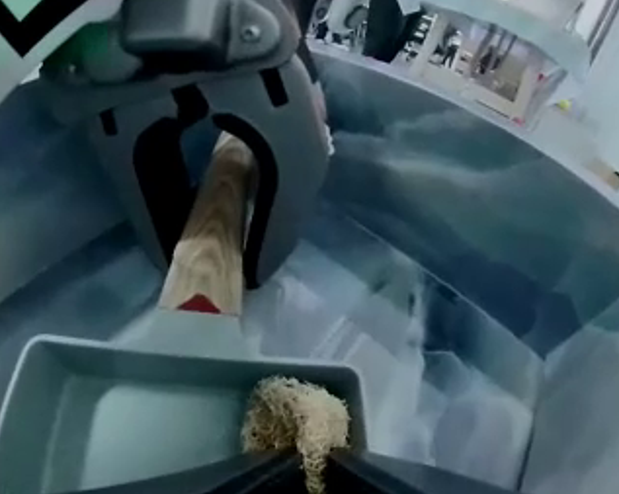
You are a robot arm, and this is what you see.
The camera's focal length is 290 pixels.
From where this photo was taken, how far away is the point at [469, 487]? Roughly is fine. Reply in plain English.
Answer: 56 mm, roughly.
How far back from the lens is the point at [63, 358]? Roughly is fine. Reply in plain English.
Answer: Looks like 111 mm.
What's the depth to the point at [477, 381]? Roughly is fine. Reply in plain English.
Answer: Looks like 175 mm.
